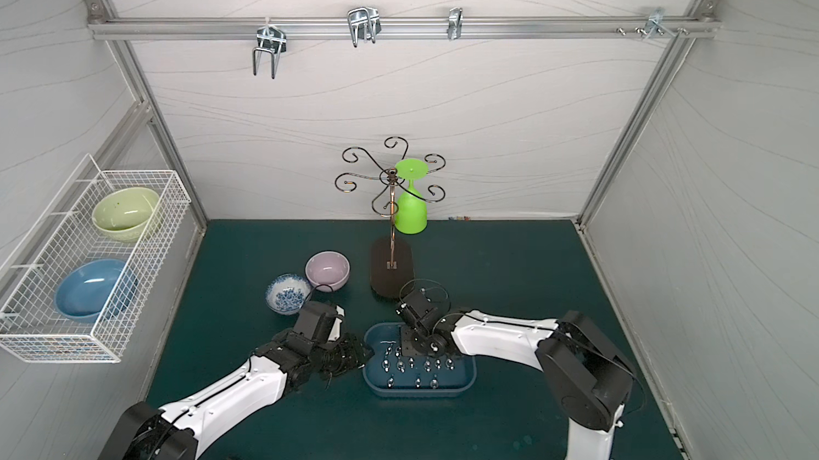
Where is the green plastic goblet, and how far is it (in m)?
(411, 208), 0.947 m
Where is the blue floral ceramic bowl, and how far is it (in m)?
(289, 293), 1.051 m
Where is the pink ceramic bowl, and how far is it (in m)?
(326, 270), 1.070 m
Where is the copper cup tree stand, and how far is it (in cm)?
(393, 257), 107.8 cm
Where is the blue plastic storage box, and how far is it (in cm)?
(390, 371), 91.2 cm
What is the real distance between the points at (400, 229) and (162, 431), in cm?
67.0
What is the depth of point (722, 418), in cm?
79.0
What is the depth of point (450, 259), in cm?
115.5
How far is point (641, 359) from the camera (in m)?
0.994
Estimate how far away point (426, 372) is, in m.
0.907
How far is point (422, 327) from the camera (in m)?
0.765
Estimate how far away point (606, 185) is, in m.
1.137
